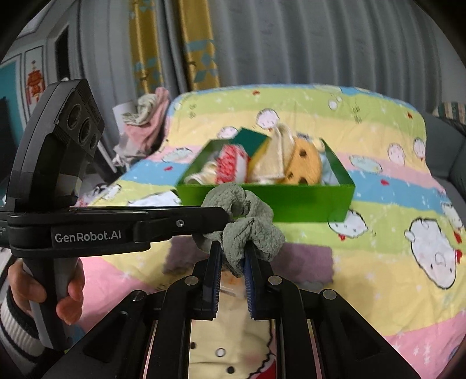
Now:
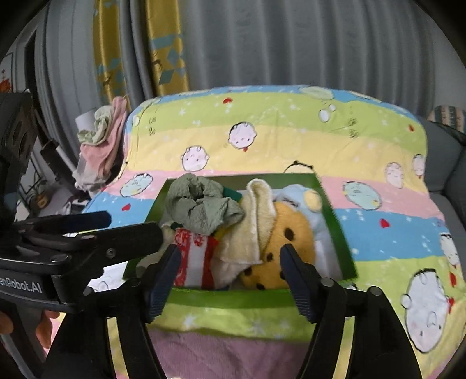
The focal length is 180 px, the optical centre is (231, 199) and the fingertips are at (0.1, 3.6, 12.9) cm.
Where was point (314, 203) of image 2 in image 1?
[320, 145]
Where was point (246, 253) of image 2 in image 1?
[273, 169]
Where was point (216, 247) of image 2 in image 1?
[252, 168]
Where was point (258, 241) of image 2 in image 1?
[282, 160]
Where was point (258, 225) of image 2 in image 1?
[283, 150]
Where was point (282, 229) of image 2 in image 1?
[299, 153]
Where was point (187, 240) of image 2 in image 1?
[234, 152]
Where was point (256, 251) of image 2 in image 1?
[281, 167]
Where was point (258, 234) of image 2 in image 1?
[283, 156]
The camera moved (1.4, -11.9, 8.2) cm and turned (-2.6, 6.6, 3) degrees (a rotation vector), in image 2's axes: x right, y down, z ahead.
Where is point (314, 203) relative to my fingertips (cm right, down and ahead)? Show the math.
Match in image 1: (320, 145)
Lens distortion: too large to triangulate
Estimated depth ≈ 20.5 cm
Right of the camera ≈ 10.2 cm
Down from the camera ≈ 0.5 cm
Offset = (right, down, depth) − fingertips = (10.2, 0.5, 20.5) − (0.1, 3.6, 12.9) = (10.1, -3.1, 7.6) cm
Between the fingers? no
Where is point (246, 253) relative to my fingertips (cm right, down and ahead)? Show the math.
Match in image 1: (273, 169)
Lens distortion: small
Without the rotation = (273, 169) rotated by (2.6, -6.6, -3) degrees = (250, 160)
Disparity in y = 160 − 253 = -93 px
Pixels from centre = 160 − 199 = -39 px
Depth = (focal length × move down − pixels from centre × move ahead) ÷ disparity = (180 × (-11.9) − (-39) × 8.2) ÷ (-93) = (-2142 − (-319.8)) ÷ (-93) = -1822.2 ÷ (-93) = 19.6 cm
Right of the camera = (x − centre x) × depth ÷ focal length = (246 − 231) × 19.6 ÷ 180 = 1.6 cm
Down from the camera = (y − centre y) × depth ÷ focal length = (253 − 199) × 19.6 ÷ 180 = 5.9 cm
Offset = (right, down, depth) − fingertips = (1.6, 5.9, 19.6) − (0.1, 3.6, 12.9) = (1.5, 2.3, 6.7) cm
Between the fingers? no
